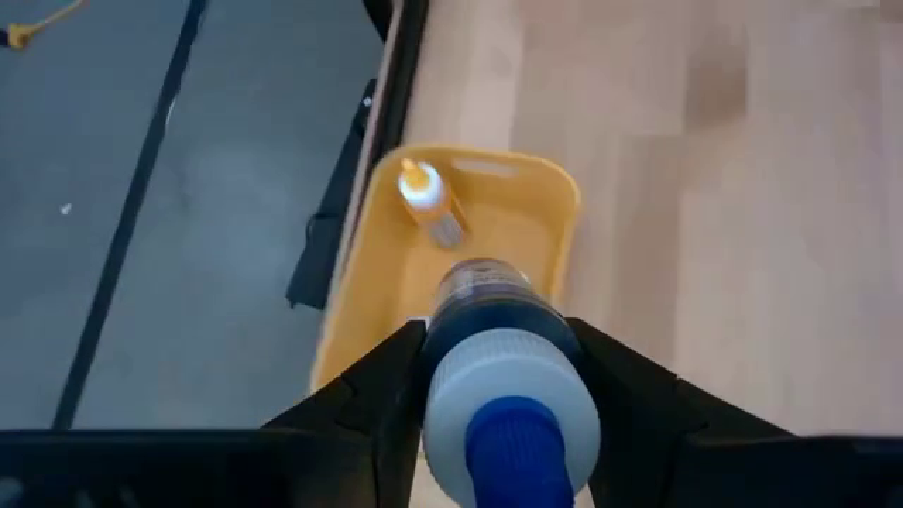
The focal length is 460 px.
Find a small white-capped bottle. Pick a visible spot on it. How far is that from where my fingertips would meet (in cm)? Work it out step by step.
Where the fingertips would meet: at (498, 338), depth ≈ 11.0 cm
Small white-capped bottle: at (431, 202), depth ≈ 29.9 cm
Ahead = object depth − fingertip depth = 29.9 − 11.0 = 18.9 cm
Right of the fingertips ≈ -2.6 cm
Down from the fingertips ≈ -5.6 cm
Distance = √(ahead² + right² + down²) = √(18.9² + (-2.6)² + (-5.6)²) = 19.9 cm
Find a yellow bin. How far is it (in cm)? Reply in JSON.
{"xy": [515, 189], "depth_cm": 34.5}
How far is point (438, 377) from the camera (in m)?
0.076
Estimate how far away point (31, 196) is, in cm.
164.6
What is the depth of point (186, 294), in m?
1.399
